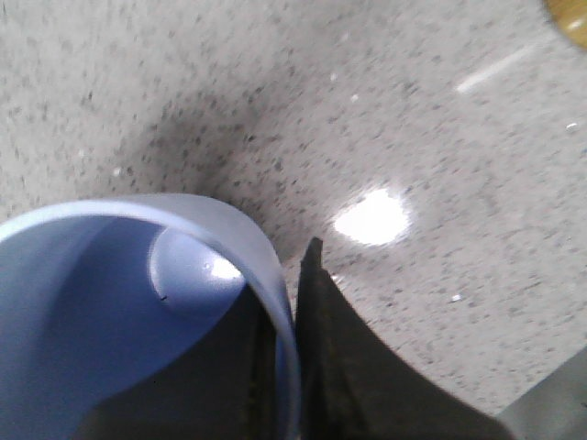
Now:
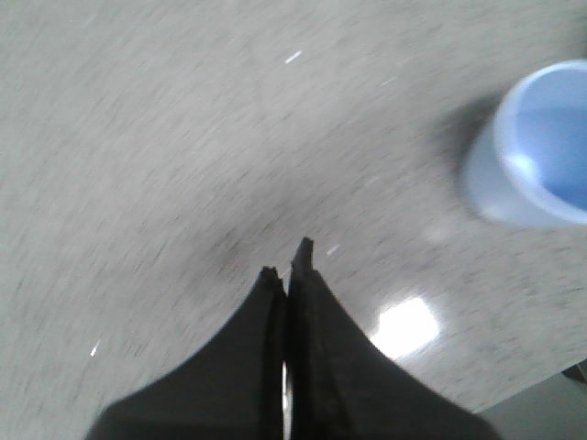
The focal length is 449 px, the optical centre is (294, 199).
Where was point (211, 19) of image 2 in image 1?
out of view
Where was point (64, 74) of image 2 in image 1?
out of view
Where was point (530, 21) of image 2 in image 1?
out of view
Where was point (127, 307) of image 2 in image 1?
out of view
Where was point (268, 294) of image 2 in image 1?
on the gripper
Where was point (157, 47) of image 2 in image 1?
out of view
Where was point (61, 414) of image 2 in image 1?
out of view
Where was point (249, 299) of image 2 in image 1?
on the gripper
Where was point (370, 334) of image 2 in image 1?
hidden
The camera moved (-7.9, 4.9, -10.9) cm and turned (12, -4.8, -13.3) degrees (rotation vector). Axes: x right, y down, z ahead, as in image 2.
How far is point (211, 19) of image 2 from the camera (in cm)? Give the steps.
Match in image 1: out of view, so can't triangulate
Depth ≈ 34.8 cm
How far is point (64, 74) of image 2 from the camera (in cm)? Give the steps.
Match in image 1: out of view, so can't triangulate
Depth ≈ 34.5 cm
